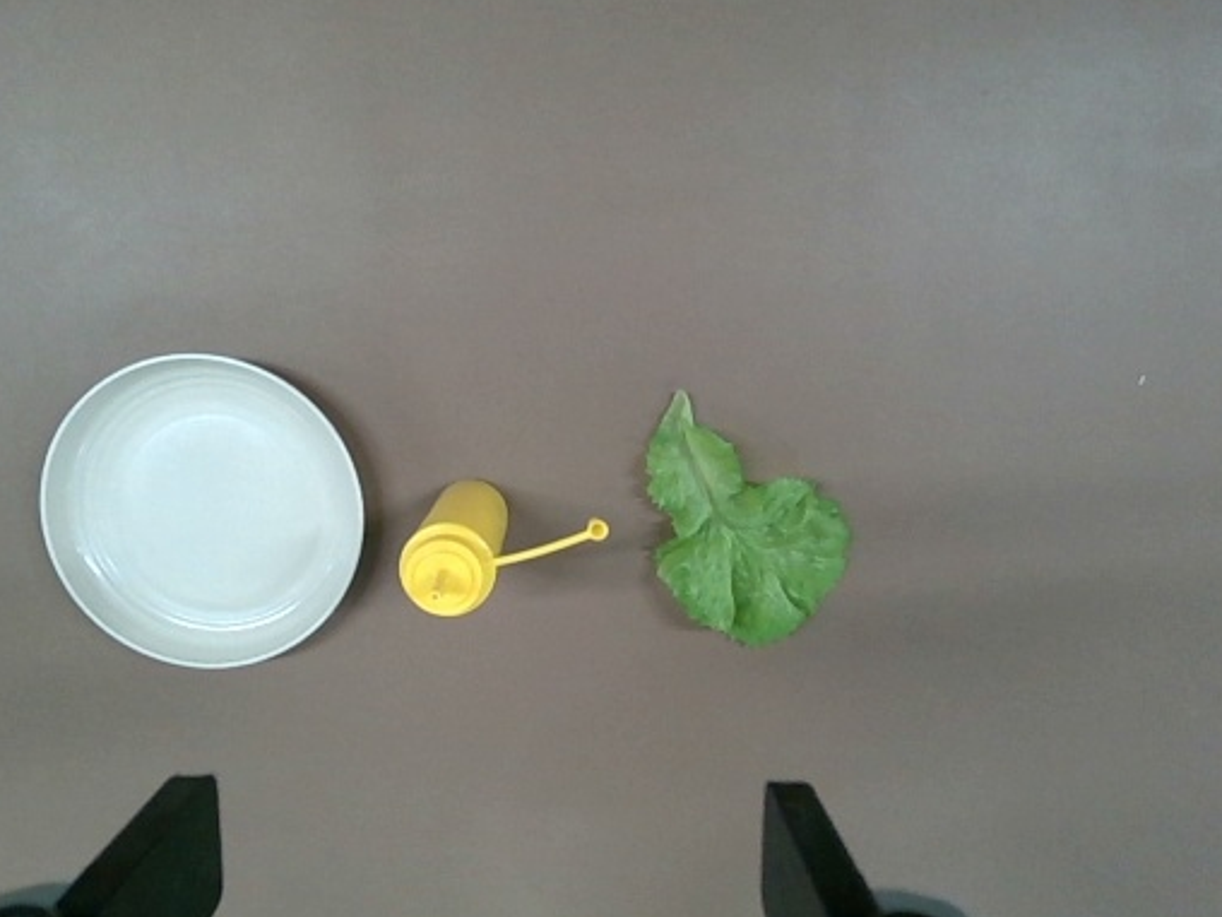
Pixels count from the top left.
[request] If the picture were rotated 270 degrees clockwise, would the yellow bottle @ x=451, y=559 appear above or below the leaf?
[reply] below
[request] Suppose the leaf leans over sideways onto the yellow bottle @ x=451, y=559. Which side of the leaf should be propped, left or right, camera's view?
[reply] left
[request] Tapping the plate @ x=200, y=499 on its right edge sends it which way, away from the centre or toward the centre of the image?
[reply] away from the centre
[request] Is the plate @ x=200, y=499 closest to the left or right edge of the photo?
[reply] left
